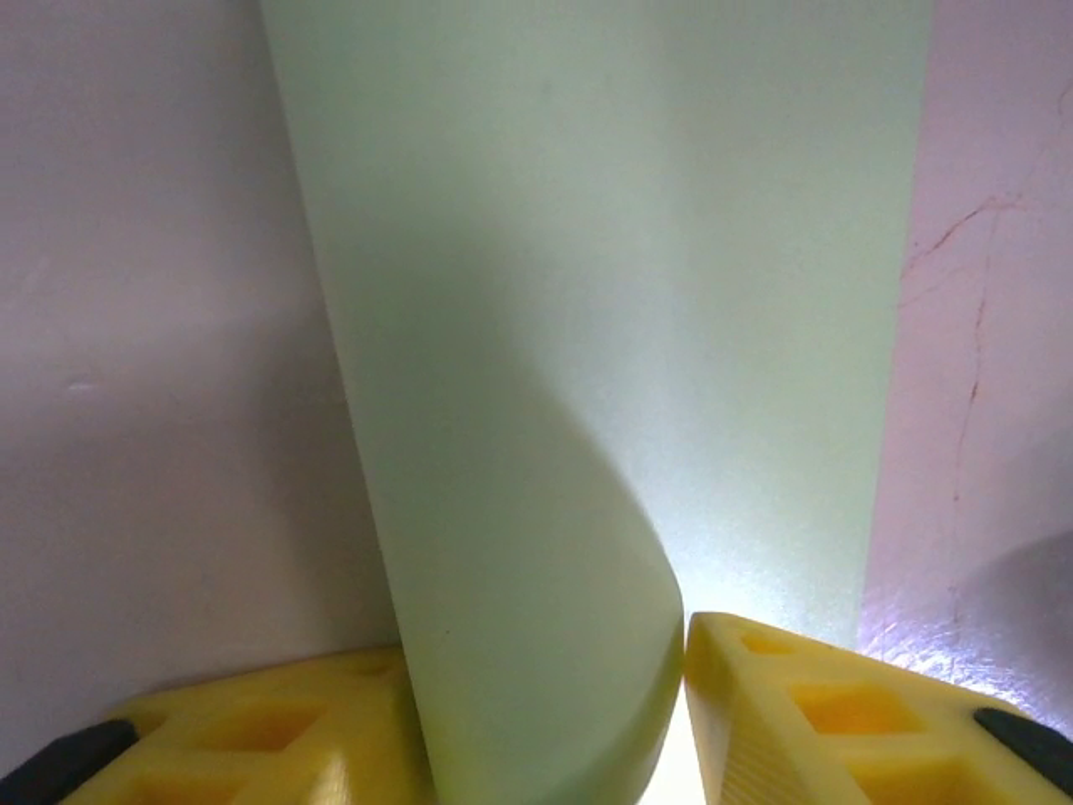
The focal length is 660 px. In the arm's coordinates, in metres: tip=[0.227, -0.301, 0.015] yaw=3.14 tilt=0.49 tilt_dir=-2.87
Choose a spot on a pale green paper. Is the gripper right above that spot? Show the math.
Pale green paper: pixel (609, 225)
Spot straight below the gripper: (548, 647)
Error right in the picture ≈ 0.006 m
Error up in the picture ≈ 0.058 m
Picture right, in the arm's axes = (cos(yaw), sin(yaw)) = (cos(3.14), sin(3.14)) = (-1.000, 0.002)
Picture up, in the arm's axes = (-sin(yaw), cos(yaw)) = (-0.002, -1.000)
Move = error right · picture right + error up · picture up = 0.006 · (-1.000, 0.002) + 0.058 · (-0.002, -1.000) = (-0.006, -0.058) m
Goal = tip + move = (0.227, -0.301) + (-0.006, -0.058) = (0.221, -0.359) m
Distance to move = √((-0.006)² + (-0.058)²) = 0.058 m
Lined up (within 0.02 m)? 0.058 ≥ 0.02, so no
